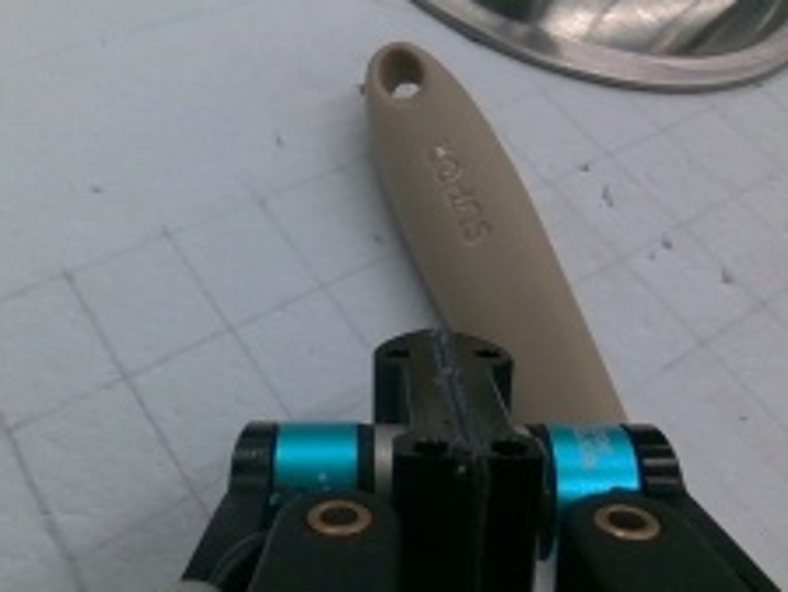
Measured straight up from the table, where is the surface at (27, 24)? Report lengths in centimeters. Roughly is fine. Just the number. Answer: 0
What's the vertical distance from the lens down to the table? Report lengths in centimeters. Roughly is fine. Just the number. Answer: 11
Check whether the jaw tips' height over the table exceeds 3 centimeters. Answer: No
